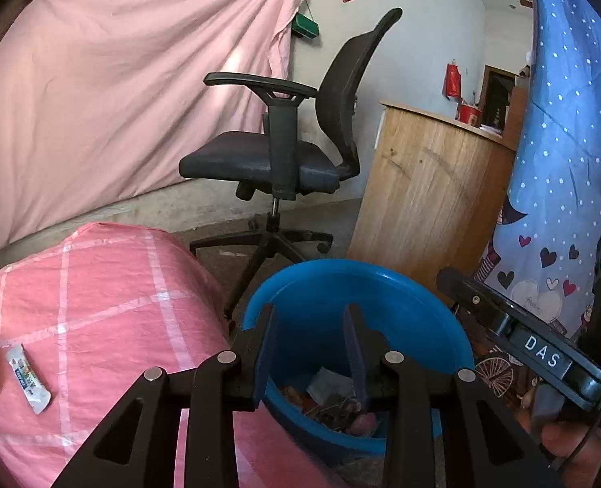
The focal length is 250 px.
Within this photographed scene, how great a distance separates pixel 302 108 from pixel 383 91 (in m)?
0.68

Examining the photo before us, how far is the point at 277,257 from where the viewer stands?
1031mm

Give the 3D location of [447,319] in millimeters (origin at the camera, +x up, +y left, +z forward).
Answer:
(-99, -192, 274)

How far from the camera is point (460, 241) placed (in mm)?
504

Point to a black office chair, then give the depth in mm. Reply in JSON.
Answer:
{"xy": [274, 160], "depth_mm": 494}

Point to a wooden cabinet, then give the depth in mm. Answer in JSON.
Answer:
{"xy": [428, 193], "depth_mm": 546}

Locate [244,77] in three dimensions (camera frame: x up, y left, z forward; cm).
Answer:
(31.0, 10.6, 37.8)

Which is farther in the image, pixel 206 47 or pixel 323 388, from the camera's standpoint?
pixel 206 47

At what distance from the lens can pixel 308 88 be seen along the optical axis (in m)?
0.42

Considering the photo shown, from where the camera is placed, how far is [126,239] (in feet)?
0.73

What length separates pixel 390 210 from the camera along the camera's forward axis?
649mm

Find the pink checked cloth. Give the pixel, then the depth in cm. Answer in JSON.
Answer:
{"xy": [104, 298], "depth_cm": 15.5}

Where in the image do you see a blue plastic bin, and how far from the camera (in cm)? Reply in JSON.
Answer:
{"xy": [408, 318], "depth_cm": 33.0}

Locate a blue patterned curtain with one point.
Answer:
[570,176]

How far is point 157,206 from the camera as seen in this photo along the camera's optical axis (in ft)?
3.29

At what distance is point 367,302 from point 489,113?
3412mm

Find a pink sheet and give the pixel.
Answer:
(125, 75)

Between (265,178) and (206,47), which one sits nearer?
(265,178)

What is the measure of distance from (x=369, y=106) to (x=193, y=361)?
1660mm

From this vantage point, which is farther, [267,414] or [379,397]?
[267,414]

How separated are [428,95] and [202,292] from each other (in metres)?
2.26

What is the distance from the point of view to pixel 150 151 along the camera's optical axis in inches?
31.78

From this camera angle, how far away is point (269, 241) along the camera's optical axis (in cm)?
84.4
